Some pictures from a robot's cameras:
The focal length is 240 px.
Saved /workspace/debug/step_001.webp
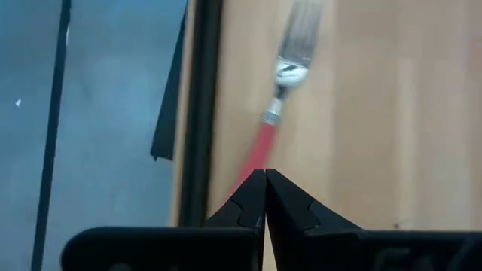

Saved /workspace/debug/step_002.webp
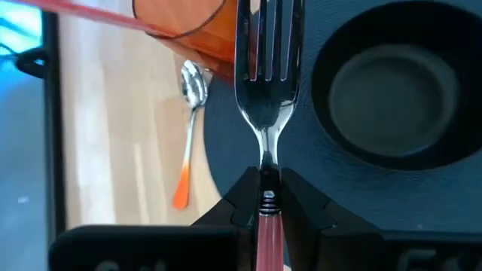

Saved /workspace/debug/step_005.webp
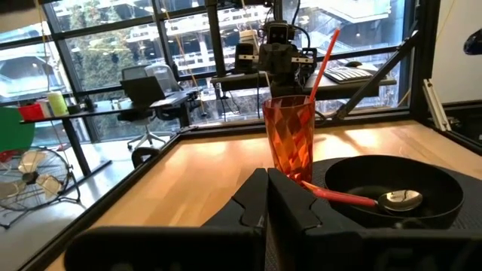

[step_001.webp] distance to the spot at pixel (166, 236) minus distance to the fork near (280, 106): -16.9 centimeters
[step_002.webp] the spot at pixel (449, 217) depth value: 23.1 centimeters
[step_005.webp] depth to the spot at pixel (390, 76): 91.3 centimeters
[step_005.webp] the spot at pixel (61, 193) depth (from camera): 230.9 centimeters
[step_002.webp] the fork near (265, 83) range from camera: 9.3 centimeters
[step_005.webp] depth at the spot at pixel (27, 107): 218.8 centimeters
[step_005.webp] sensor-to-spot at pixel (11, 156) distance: 282.8 centimeters
